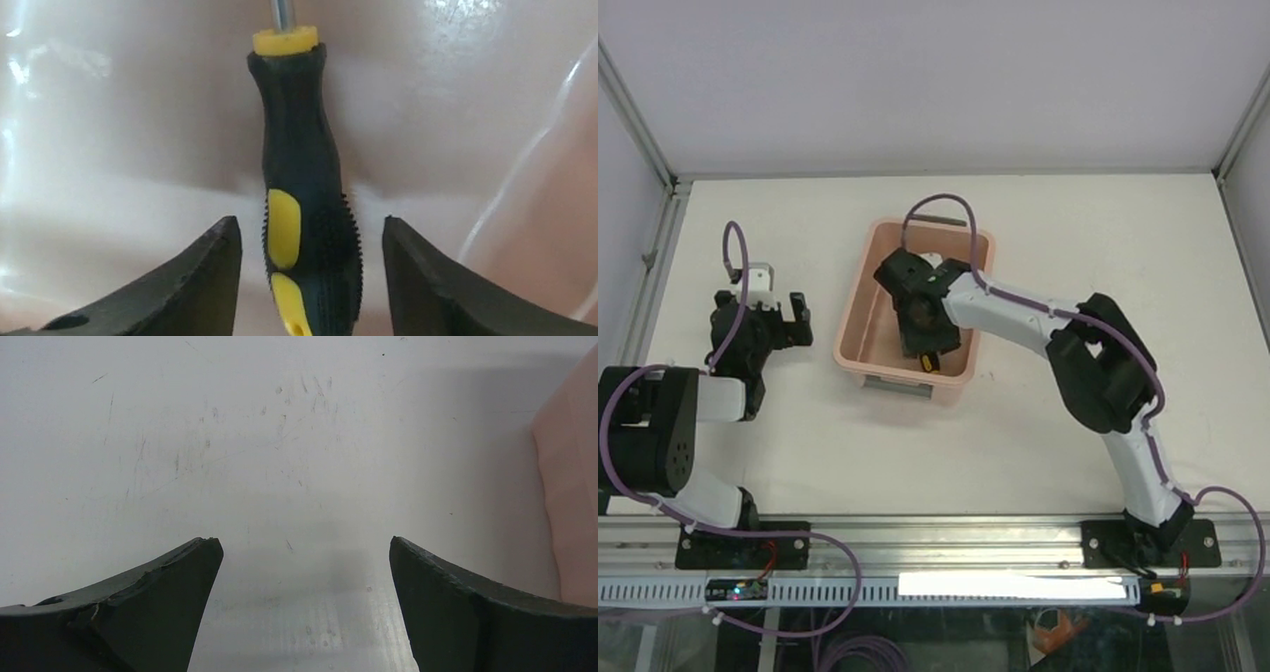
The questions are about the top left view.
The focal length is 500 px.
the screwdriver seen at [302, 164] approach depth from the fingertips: 10mm
